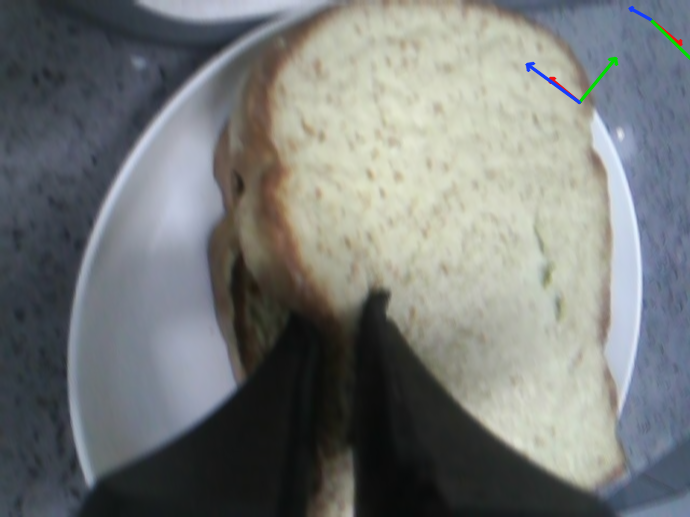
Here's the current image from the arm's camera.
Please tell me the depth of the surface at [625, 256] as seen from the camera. Somewhere near 18.8 centimetres.
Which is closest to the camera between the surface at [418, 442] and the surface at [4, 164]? The surface at [418, 442] is nearer the lens.
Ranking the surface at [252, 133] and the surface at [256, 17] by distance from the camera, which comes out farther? It's the surface at [256, 17].
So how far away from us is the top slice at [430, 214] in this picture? It's about 12.5 centimetres away.
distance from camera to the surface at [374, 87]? Depth: 11.7 centimetres.
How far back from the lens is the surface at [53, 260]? 12.5 centimetres, roughly.
